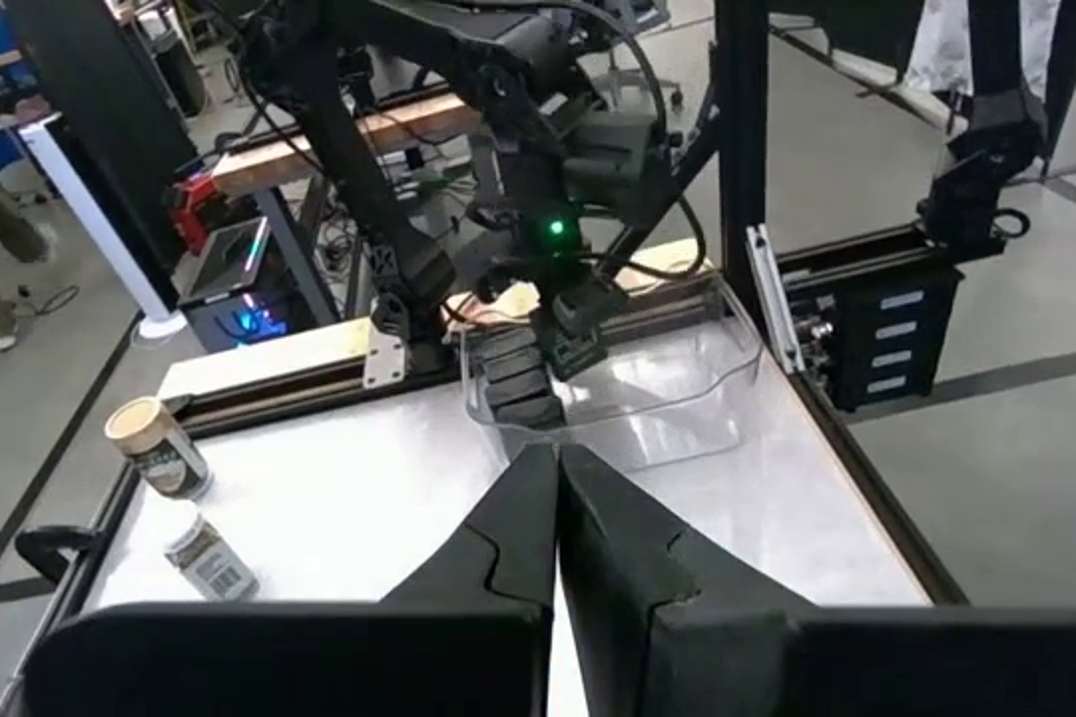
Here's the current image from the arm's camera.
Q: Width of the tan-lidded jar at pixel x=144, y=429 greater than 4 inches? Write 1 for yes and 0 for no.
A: 0
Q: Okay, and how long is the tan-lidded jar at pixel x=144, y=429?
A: 4.8 inches
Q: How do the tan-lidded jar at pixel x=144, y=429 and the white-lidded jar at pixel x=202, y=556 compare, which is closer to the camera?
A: the white-lidded jar
